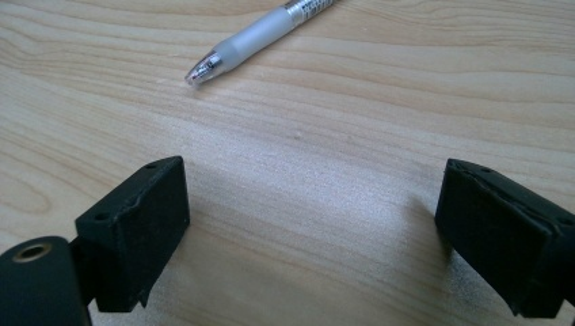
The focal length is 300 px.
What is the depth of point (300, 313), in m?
0.088
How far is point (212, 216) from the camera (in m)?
0.101
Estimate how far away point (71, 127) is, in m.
0.117
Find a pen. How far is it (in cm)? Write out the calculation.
Pixel: (261, 37)
Edges: (251, 25), (265, 47)
Size in the image = sqrt((265 - 251)**2 + (47 - 25)**2) = 26 px
Physical size ~ 1.1 cm
Depth = focal length * physical size / size in the image = 300 * 1.1 / 26 = 12.7 cm
